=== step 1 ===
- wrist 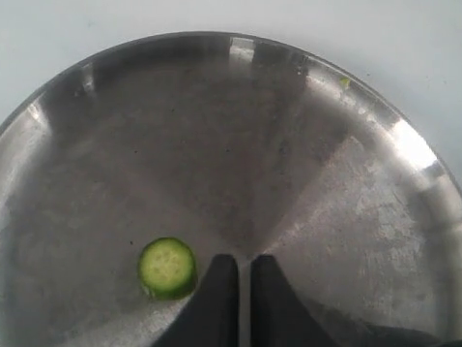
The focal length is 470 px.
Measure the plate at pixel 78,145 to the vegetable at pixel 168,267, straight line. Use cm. The actual distance between the plate at pixel 78,145 and the vegetable at pixel 168,267 is close to 7.6 cm.
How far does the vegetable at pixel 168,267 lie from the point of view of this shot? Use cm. Relative to the camera, the vegetable at pixel 168,267 sits at a depth of 21.5 cm.
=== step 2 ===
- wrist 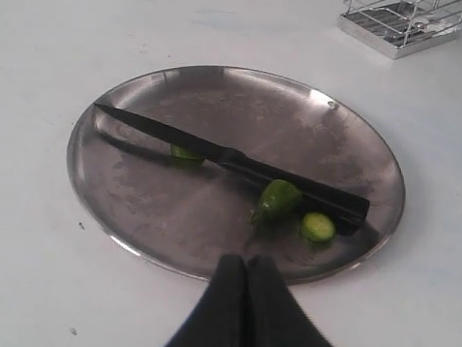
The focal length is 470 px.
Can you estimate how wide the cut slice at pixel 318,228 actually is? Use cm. The real-world width of the cut slice at pixel 318,228 is close to 2.3 cm.
